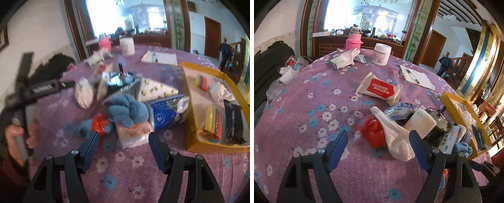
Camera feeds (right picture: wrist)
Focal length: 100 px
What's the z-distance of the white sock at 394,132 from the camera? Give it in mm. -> 144 millimeters
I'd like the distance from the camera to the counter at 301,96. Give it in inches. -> 7.8 inches
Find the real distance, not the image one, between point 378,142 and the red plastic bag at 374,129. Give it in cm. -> 2.3 centimeters
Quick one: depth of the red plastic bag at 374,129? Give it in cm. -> 16.1 centimeters
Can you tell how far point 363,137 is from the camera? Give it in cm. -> 17.4 centimeters
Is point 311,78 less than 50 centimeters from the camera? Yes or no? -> yes
